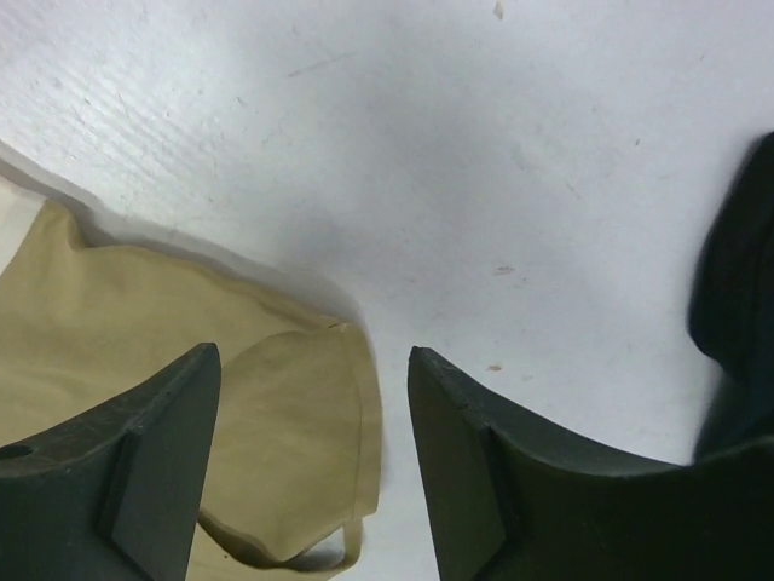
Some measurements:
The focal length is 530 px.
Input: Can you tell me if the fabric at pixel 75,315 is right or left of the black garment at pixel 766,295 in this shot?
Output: left
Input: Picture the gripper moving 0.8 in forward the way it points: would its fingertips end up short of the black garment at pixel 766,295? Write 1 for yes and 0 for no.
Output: 1
